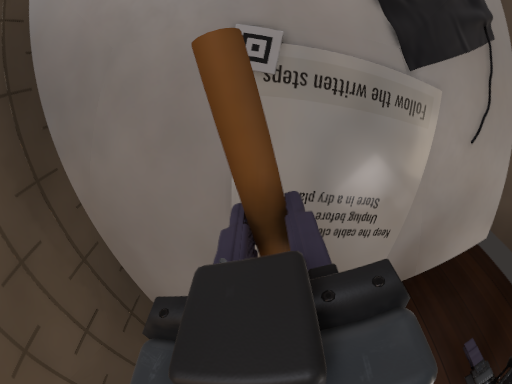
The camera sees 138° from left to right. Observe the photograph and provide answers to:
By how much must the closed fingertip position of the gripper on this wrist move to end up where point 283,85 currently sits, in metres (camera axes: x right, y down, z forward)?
(0.028, -0.163, 0.110)

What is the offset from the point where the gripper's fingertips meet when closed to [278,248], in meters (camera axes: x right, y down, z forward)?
(0.005, 0.022, -0.019)

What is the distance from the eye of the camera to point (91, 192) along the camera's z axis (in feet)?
1.16

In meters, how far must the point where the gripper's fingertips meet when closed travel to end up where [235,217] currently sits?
0.03

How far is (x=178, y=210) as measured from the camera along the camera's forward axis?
1.206ft

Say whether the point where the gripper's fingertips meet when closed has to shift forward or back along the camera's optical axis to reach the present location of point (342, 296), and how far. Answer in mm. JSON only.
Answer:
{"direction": "back", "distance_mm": 99}

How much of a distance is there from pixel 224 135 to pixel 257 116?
20mm

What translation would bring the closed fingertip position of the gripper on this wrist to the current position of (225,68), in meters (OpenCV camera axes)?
(-0.024, -0.075, -0.068)

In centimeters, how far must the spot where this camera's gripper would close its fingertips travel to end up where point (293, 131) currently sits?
18.0

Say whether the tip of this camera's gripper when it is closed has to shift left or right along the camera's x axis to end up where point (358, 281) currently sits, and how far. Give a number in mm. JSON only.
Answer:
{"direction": "right", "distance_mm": 24}

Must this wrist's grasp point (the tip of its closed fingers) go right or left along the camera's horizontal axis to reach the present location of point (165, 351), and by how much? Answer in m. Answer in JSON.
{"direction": "left", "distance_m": 0.040}

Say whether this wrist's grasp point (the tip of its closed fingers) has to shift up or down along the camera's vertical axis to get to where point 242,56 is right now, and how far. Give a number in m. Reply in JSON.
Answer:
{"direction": "up", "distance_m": 0.083}

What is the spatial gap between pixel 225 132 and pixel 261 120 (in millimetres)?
20

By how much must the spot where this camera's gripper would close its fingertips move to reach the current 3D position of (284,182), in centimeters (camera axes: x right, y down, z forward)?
(3.6, -3.1, 17.8)

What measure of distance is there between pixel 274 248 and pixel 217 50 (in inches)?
4.80

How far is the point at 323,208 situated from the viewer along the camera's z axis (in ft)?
1.17

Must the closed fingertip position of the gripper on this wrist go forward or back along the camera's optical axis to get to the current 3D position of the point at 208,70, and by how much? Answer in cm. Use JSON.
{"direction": "back", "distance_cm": 6.7}

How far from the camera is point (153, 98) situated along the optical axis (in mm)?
277

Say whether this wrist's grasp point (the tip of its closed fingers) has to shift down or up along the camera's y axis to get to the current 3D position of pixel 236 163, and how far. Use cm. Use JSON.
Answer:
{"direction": "up", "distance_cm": 3.1}

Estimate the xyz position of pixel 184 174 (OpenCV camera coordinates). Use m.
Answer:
(-0.118, -0.029, 0.335)
